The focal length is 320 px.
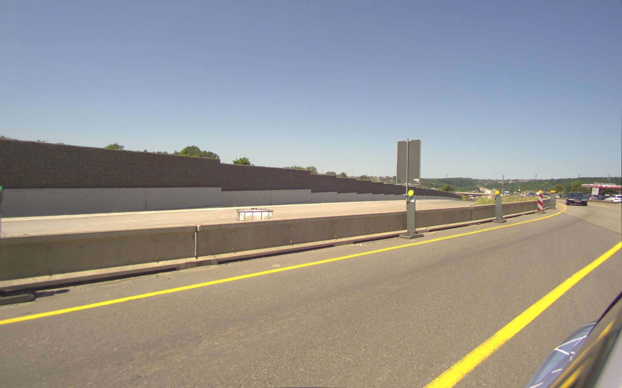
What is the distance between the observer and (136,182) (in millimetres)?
27635

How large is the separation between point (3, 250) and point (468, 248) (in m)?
9.03

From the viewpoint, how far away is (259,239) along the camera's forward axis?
23.5ft

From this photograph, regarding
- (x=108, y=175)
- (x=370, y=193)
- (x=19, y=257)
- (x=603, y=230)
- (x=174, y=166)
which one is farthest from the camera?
(x=370, y=193)

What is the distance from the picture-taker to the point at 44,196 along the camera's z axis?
71.8 ft

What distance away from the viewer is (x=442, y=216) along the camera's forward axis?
1219 cm

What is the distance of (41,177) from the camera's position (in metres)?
21.9

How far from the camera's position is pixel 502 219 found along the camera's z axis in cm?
1504

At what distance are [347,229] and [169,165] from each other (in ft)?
84.8

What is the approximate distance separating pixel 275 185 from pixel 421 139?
31790mm

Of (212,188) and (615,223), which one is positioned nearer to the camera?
(615,223)

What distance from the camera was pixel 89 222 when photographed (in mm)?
16538

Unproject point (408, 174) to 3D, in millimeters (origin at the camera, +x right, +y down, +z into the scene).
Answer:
(4743, -725, 15004)

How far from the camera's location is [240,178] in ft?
127

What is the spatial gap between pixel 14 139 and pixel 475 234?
2672 centimetres

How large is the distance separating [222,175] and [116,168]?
38.1ft

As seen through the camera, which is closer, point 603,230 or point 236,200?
point 603,230

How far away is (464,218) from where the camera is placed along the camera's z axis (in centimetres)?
1326

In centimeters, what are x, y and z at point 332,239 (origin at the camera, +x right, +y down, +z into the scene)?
(69, 125, 850)

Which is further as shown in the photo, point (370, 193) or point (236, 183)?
point (370, 193)

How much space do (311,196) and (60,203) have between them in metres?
35.2

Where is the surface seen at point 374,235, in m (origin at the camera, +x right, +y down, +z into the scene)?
(2.02, 1.30, 9.54)

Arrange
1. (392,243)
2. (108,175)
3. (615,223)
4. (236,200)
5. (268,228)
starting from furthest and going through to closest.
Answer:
1. (236,200)
2. (108,175)
3. (615,223)
4. (392,243)
5. (268,228)
